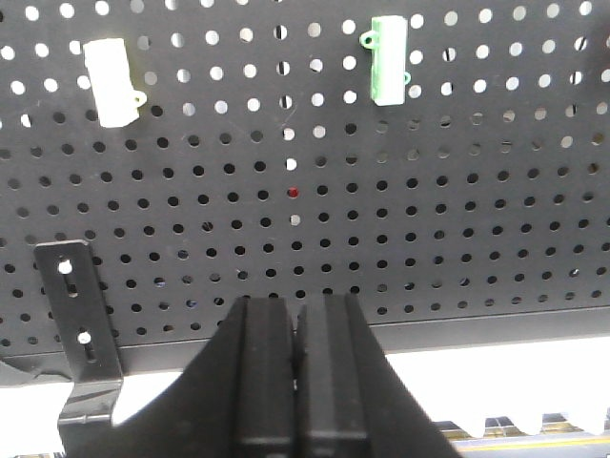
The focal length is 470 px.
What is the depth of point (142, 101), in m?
0.23
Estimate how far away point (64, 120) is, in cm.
23.8
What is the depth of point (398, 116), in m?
0.24
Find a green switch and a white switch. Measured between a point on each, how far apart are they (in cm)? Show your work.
Green switch: pixel (388, 59), depth ≈ 21.3 cm
White switch: pixel (111, 81), depth ≈ 21.3 cm
Gap in the image plane ≈ 12.6 cm
Depth gap = 21.3 − 21.3 = 0.0 cm
Straight-line distance = √(gap in the image plane² + depth gap²) = √(12.6² + 0.0²) = 12.6 cm
